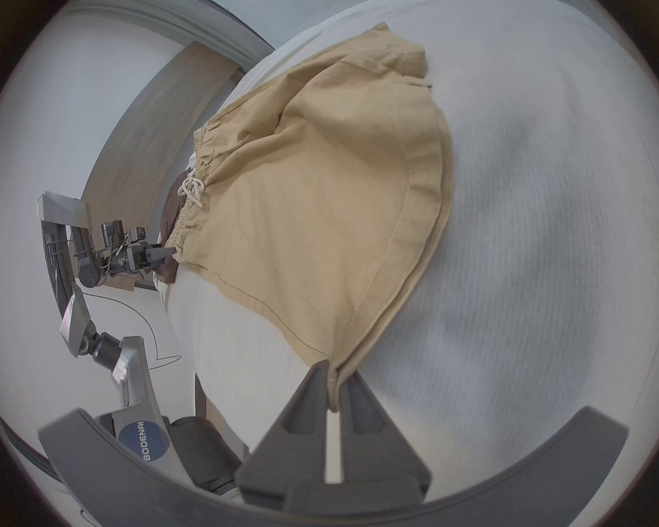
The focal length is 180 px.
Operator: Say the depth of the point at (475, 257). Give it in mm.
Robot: 72 mm.
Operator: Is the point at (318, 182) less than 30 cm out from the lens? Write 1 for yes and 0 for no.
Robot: 1
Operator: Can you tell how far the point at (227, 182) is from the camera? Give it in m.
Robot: 0.254 m.
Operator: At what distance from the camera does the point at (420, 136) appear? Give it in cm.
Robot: 7.6 cm.
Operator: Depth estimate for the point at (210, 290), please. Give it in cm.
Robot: 23.5 cm.
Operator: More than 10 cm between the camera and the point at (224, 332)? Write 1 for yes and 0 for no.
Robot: 1
